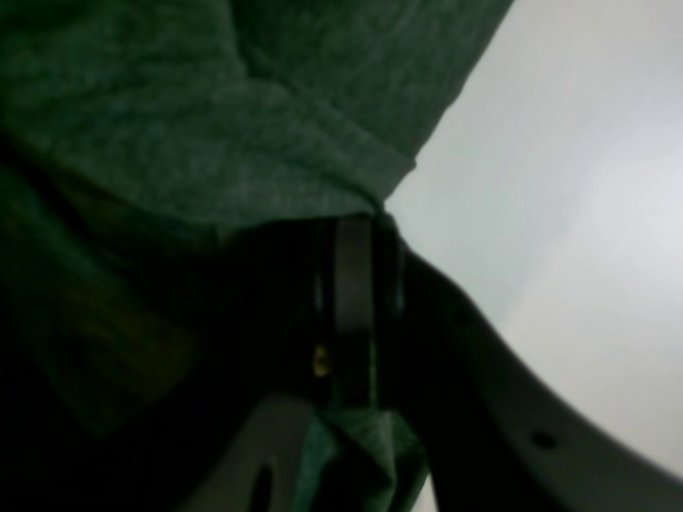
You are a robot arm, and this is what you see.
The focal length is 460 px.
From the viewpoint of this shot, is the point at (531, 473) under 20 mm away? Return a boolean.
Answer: false
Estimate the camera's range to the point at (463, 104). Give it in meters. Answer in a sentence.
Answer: The range from the camera to the point at (463, 104) is 0.13 m.
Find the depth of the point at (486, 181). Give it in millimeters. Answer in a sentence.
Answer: The point at (486, 181) lies at roughly 138 mm from the camera.
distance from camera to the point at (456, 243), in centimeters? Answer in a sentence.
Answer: Measured from the camera, the point at (456, 243) is 14 cm away.
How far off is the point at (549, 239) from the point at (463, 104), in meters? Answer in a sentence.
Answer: Taking depth into account, the point at (463, 104) and the point at (549, 239) are 0.05 m apart.
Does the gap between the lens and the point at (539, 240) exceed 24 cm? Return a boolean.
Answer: false
